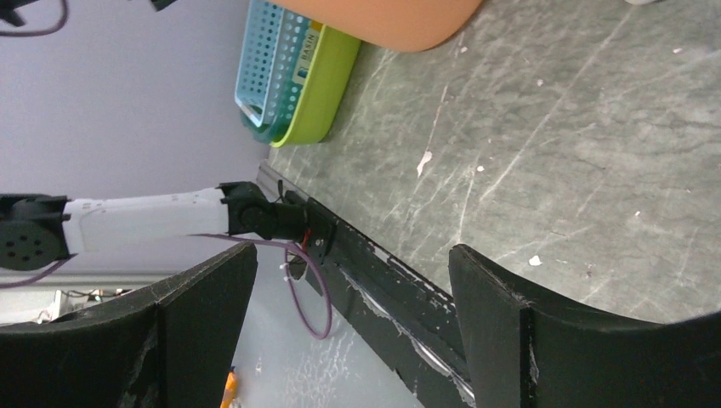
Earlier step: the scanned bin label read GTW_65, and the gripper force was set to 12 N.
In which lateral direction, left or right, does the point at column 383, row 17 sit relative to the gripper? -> Right.
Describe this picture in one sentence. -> A view between two black gripper fingers shows a worn grey surface with stacked plastic baskets and an orange object near the top, and a black and white robot arm on the left.
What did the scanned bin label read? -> GTW_65
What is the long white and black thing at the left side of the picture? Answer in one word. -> Arm
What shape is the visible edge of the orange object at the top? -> Smoothly curved, with rounded corners
